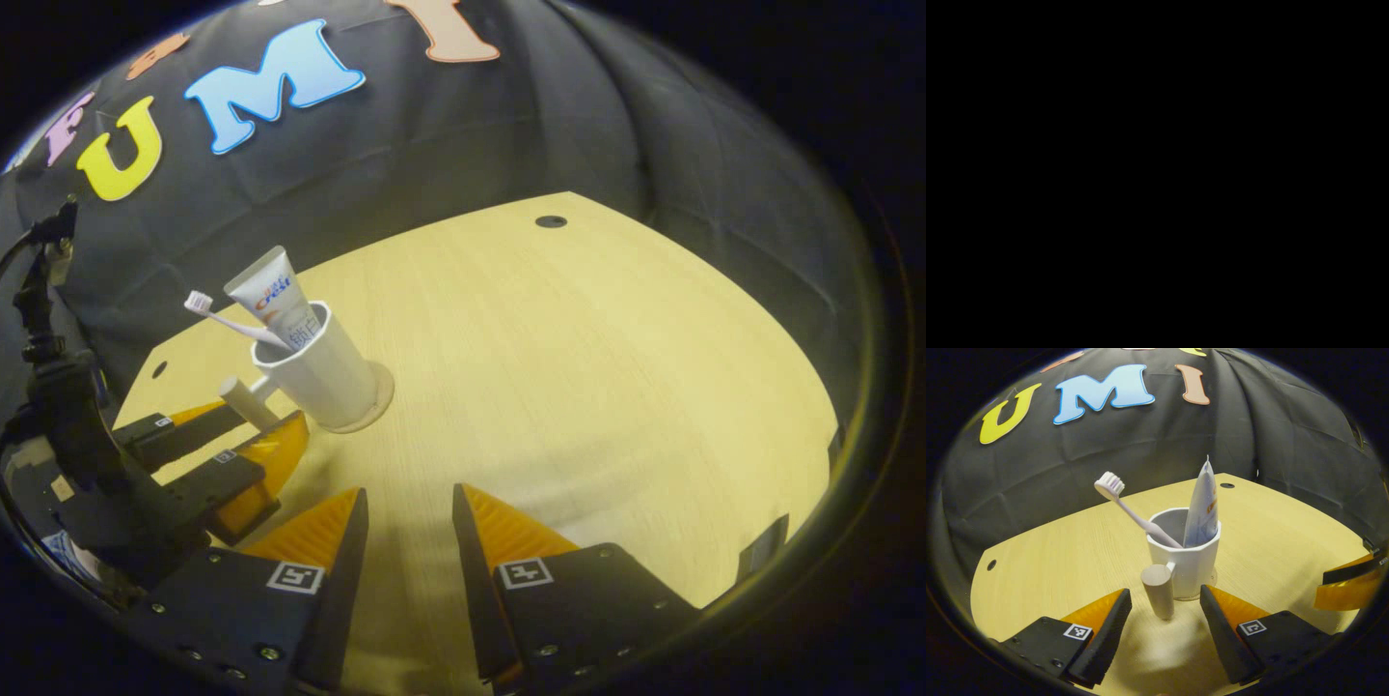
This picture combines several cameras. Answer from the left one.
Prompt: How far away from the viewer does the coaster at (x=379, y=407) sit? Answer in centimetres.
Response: approximately 28.7 centimetres

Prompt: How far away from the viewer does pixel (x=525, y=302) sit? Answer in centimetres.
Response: approximately 36.9 centimetres

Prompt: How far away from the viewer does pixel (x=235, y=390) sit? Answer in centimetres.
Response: approximately 18.2 centimetres

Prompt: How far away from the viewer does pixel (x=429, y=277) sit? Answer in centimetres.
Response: approximately 45.1 centimetres

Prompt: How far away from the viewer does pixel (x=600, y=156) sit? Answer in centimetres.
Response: approximately 54.5 centimetres

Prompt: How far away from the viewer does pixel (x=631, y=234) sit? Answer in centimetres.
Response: approximately 44.6 centimetres

